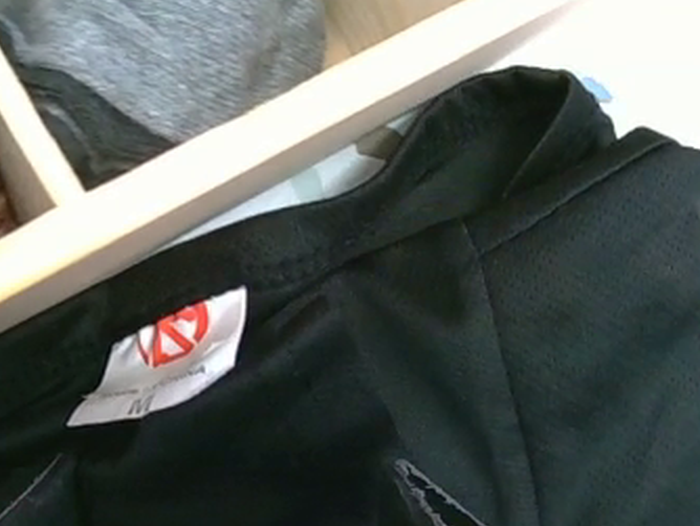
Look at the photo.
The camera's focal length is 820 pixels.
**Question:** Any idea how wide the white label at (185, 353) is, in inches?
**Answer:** About 0.6 in.

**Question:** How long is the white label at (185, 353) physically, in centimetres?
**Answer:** My estimate is 3.2 cm.

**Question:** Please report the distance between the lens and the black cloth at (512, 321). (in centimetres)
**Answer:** 15.7 cm or so.

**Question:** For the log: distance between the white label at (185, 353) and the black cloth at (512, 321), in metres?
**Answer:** Roughly 0.063 m in a straight line.

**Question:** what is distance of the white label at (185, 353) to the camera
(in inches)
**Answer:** It's roughly 5.6 in from the lens.

